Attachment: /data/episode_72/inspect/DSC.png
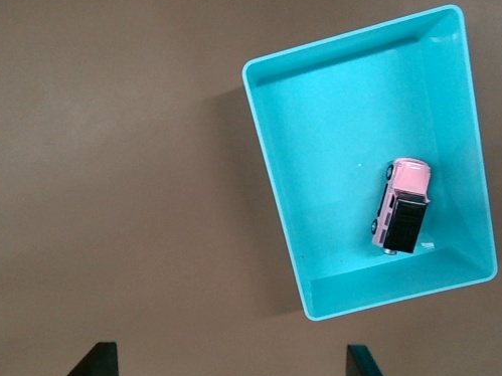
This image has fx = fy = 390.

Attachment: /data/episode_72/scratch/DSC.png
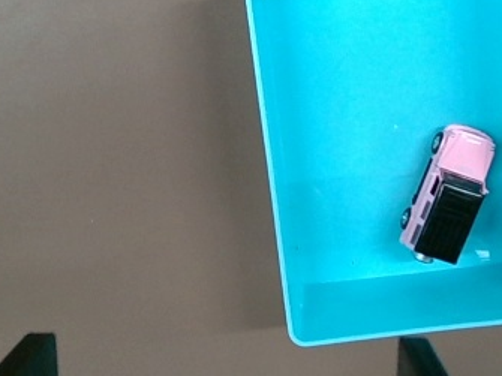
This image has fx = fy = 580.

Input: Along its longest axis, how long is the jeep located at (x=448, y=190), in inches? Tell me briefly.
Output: Looks like 5.0 inches.
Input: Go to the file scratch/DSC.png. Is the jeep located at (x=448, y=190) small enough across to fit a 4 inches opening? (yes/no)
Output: Yes.
